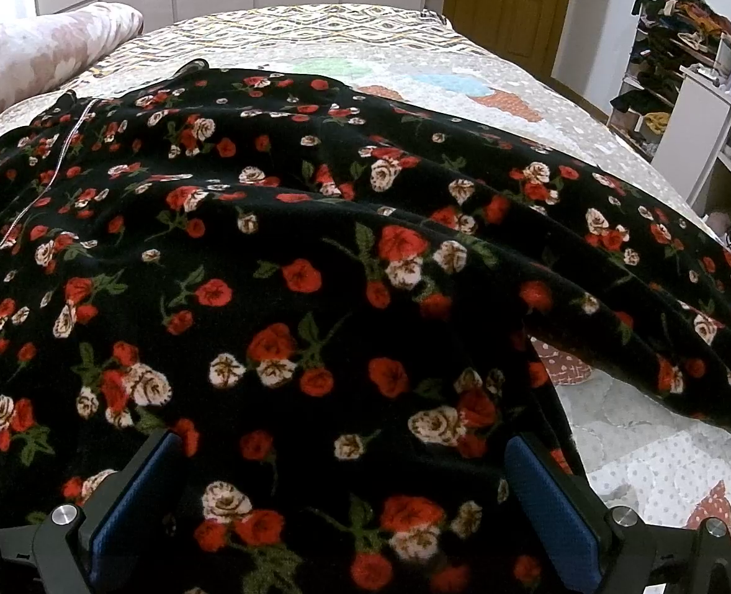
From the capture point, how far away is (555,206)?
0.18 metres

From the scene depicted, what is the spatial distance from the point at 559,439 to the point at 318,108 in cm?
21.8

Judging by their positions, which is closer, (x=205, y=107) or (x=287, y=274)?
(x=287, y=274)

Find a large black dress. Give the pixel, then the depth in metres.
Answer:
(291, 280), 0.133 metres

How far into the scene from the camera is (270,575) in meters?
0.07

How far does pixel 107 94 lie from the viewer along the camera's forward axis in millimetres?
362

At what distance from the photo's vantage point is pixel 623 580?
0.137 feet

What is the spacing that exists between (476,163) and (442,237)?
0.10 meters

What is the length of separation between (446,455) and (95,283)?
149 mm

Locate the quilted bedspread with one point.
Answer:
[682, 479]

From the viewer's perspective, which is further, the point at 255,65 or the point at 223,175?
the point at 255,65

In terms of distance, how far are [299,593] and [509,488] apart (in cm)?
6.5

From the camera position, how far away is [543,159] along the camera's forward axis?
198 mm

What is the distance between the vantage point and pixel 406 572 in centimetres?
7.8

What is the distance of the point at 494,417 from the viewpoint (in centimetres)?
11.2

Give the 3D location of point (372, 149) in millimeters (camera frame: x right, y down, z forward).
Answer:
(4, -70, 172)

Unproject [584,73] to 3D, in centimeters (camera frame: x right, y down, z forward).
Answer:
(163.9, -168.5, 213.4)

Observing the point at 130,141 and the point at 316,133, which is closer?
the point at 316,133

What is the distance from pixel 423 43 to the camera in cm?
60.4
